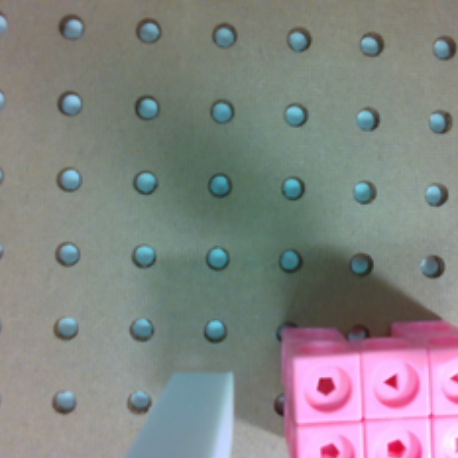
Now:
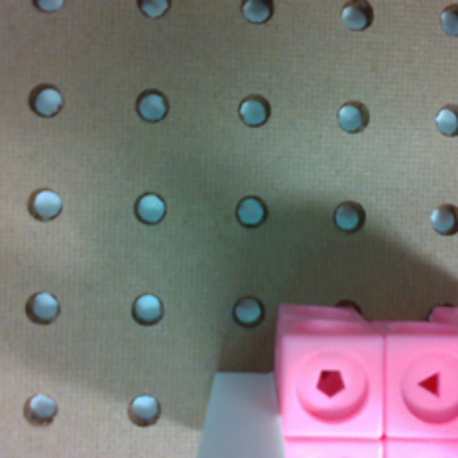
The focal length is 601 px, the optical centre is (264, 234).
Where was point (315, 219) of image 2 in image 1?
[336, 266]
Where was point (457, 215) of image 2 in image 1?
[440, 263]
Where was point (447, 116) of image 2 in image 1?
[433, 191]
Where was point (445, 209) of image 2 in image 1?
[431, 258]
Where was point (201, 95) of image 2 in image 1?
[255, 177]
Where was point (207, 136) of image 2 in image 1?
[259, 207]
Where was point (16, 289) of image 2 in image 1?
[123, 317]
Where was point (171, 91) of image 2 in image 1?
[234, 175]
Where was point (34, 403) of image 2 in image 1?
[135, 398]
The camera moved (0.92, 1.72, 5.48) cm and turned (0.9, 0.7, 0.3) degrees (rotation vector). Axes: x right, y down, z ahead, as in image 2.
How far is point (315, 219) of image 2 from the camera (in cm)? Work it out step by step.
In image 1: (336, 266)
Lens distortion: small
With the camera's turn undone = (336, 266) rotated by (-0.9, -0.7, -0.3) degrees = (329, 275)
Shift in y = 275 - 219 = 56 px
Pixels from centre = 275 - 234 = 41 px
Depth = (focal length * move down - pixels from centre * move ahead) / shift = (601 * 1.72 - 41 * 5.48) / 56 = (1033.72 - 224.68) / 56 = 809.04 / 56 = 14.4 cm
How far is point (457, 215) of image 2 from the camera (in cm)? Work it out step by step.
In image 1: (440, 263)
Lens distortion: small
With the camera's turn undone = (440, 263) rotated by (-0.9, -0.7, -0.3) degrees = (432, 271)
Shift in y = 271 - 215 = 56 px
Pixels from centre = 271 - 234 = 37 px
Depth = (focal length * move down - pixels from centre * move ahead) / shift = (601 * 1.72 - 37 * 5.48) / 56 = (1033.72 - 202.76) / 56 = 830.96 / 56 = 14.8 cm
